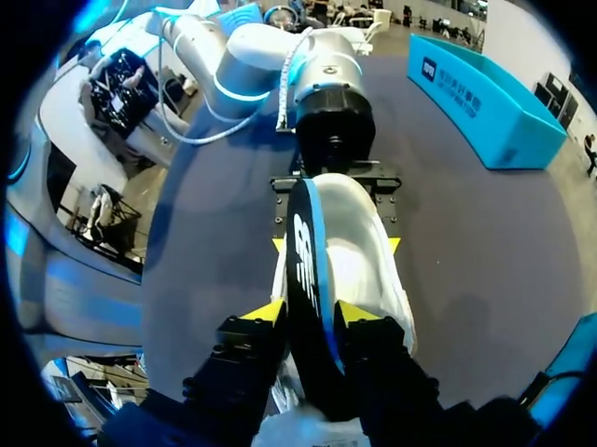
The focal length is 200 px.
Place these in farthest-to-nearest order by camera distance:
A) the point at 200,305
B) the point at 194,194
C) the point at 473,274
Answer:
the point at 194,194 > the point at 200,305 > the point at 473,274

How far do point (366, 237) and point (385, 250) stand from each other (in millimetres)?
19

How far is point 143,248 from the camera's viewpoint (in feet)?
4.30

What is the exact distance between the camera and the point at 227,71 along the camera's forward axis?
0.600 ft

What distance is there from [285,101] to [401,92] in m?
0.32

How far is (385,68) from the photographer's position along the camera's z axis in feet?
1.34

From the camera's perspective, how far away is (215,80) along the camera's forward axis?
20.3cm

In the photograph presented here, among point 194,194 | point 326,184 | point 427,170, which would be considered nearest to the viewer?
point 326,184

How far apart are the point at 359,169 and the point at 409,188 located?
0.10 metres

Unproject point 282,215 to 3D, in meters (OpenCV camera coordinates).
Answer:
(-0.029, -0.013, 0.190)

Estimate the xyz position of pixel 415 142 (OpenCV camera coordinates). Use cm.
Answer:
(17.3, -14.5, 27.1)

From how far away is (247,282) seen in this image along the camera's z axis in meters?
0.22

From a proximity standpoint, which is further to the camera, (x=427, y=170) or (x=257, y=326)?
(x=427, y=170)

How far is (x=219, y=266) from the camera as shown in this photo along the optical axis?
238 mm

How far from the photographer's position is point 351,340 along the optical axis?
0.07 meters

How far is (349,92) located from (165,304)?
358mm

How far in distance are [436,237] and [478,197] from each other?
113 mm

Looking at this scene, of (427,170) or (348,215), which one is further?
(427,170)

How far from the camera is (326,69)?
17.8 cm

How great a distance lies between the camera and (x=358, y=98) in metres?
0.13

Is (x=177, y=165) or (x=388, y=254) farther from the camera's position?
(x=177, y=165)

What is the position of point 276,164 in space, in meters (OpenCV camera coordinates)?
(-0.055, -0.101, 0.293)

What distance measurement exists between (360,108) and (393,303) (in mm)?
137
